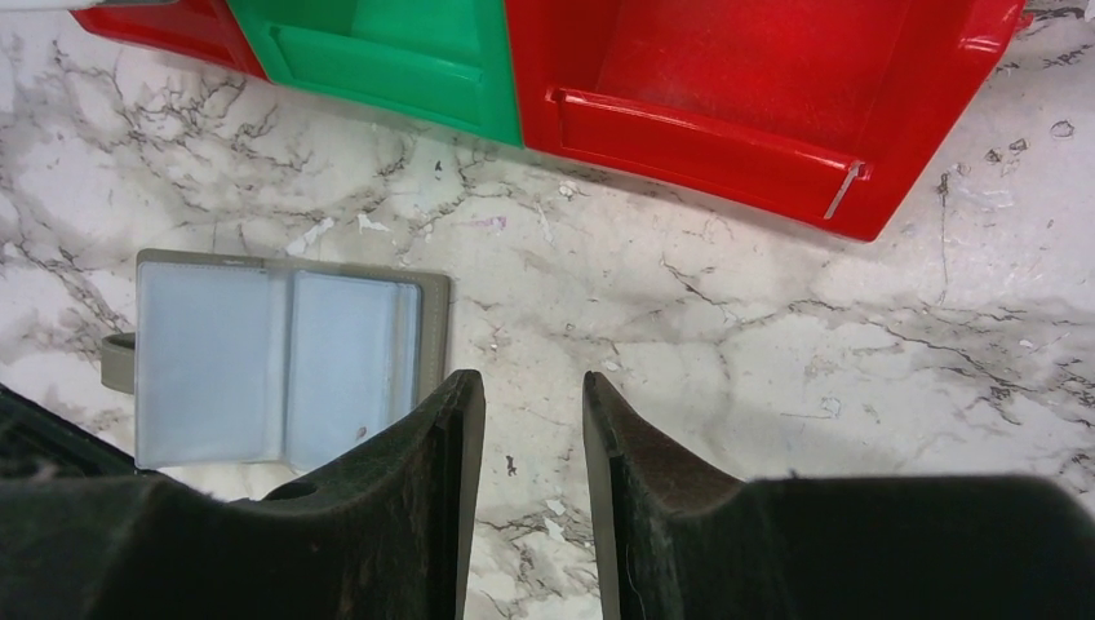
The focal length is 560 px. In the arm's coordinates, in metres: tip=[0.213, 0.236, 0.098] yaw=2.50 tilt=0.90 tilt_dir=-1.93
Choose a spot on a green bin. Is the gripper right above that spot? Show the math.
Green bin: at (408, 57)
Going straight down, the gripper lands at: (608, 354)
Gap right in the image ≈ -0.060 m
Gap up in the image ≈ 0.109 m
Image right, in the arm's axes = (cos(yaw), sin(yaw)) = (cos(2.50), sin(2.50)) = (-0.801, 0.598)
Image up, in the arm's axes = (-sin(yaw), cos(yaw)) = (-0.598, -0.801)
Move = gap right · image right + gap up · image up = -0.060 · (-0.801, 0.598) + 0.109 · (-0.598, -0.801) = (-0.017, -0.123) m
Target = tip + move = (0.213, 0.236) + (-0.017, -0.123) = (0.196, 0.113) m
Length of the move = √((-0.017)² + (-0.123)²) = 0.124 m
Lined up (within 0.02 m)? 0.124 ≥ 0.02, so no
